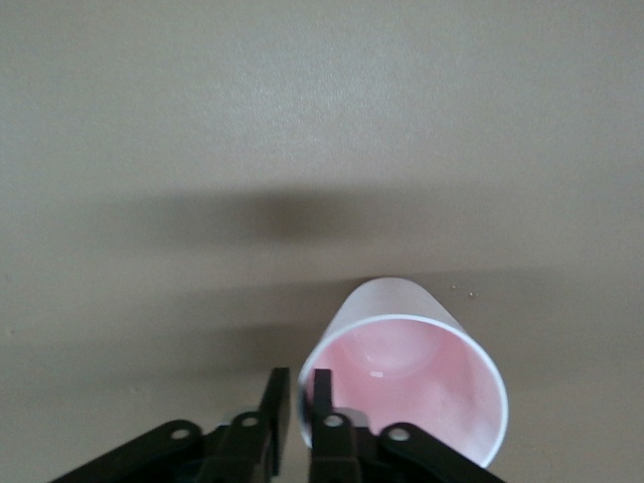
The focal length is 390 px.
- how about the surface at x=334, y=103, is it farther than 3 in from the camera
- yes
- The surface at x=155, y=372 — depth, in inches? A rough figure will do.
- 9 in
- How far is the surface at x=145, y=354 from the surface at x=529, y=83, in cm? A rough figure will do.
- 26 cm
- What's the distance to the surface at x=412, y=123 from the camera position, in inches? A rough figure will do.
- 8 in
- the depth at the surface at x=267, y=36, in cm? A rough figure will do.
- 19 cm
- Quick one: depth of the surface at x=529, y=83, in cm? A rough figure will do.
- 20 cm
